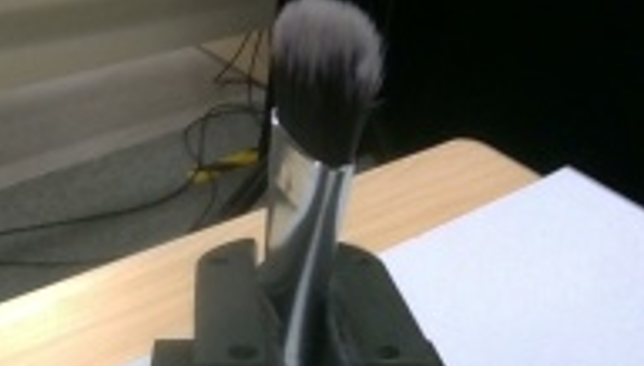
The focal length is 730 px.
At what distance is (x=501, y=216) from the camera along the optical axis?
59.2 centimetres

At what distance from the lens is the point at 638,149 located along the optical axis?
119.5 centimetres

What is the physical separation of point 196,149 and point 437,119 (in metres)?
0.68

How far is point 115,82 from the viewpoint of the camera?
6.853ft

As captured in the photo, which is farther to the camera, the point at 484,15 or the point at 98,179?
the point at 98,179

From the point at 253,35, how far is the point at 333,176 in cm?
209.9

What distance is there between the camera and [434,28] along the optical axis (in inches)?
57.60

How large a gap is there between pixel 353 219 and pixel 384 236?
2.8 cm

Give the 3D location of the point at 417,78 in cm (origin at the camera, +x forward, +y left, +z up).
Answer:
(153.5, -18.4, 20.5)

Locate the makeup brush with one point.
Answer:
(320, 169)

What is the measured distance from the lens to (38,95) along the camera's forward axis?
76.73 inches

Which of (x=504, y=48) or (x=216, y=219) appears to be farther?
(x=216, y=219)

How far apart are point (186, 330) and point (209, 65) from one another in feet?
6.22

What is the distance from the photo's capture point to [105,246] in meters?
1.51

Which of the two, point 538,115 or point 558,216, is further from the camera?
point 538,115

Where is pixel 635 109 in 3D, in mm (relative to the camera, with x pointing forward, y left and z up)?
(1183, -463, 106)

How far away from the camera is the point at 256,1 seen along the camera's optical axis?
1908 millimetres

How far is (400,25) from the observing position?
1530 mm
